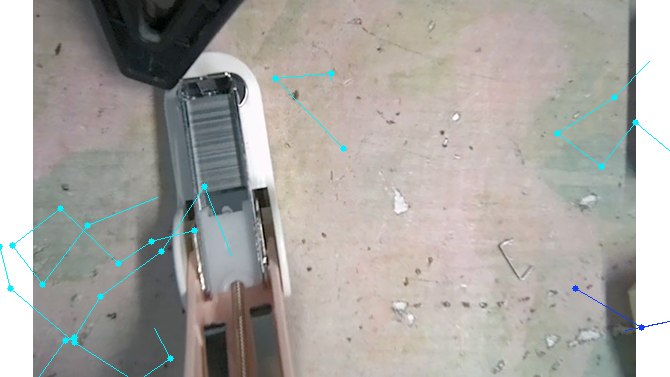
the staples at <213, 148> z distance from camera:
120 millimeters.
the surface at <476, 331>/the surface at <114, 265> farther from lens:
The surface at <476, 331>.
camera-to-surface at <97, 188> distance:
128 millimeters.
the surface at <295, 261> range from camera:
138 millimeters.
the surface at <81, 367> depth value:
128 millimeters.
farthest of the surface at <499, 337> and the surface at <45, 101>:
The surface at <499, 337>.
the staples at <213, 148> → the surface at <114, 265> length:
44 millimeters.
